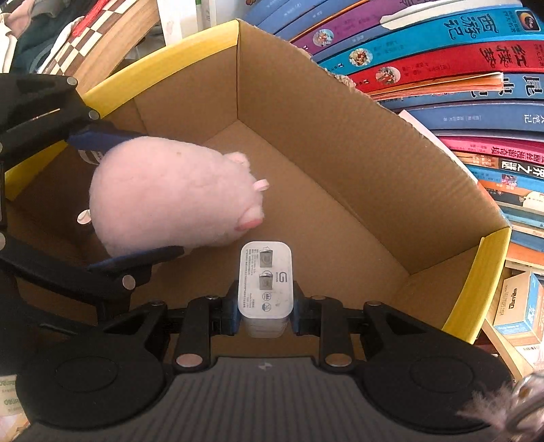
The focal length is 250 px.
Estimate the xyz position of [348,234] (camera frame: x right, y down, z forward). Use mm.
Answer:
(73, 7, 214)

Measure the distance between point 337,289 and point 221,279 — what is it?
0.095 m

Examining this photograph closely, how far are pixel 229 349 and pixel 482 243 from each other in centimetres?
19.7

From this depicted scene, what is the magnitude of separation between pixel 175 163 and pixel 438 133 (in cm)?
19.6

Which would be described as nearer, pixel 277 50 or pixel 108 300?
pixel 108 300

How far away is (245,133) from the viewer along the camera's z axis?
24.7 cm

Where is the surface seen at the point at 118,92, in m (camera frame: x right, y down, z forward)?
(-0.093, -0.086, 0.125)

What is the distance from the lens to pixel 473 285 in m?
0.095

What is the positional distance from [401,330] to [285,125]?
17.5cm

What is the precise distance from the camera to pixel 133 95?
0.448 ft

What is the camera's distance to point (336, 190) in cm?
21.1

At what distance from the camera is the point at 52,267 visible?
70mm

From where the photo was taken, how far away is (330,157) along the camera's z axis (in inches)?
7.20

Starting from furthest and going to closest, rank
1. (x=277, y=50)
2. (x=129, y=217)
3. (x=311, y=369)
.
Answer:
(x=277, y=50), (x=129, y=217), (x=311, y=369)

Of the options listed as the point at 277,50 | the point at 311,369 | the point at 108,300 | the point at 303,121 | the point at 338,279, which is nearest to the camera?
the point at 311,369

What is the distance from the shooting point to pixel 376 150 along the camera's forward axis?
0.467 ft

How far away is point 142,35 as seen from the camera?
0.208 metres

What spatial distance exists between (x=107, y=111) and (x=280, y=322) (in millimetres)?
162

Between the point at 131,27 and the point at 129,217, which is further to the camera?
the point at 131,27

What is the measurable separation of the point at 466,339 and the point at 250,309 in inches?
3.97

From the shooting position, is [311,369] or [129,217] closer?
[311,369]

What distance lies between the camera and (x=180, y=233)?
0.415ft

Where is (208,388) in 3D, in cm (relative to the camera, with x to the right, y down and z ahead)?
(-1.2, 3.4, 4.4)
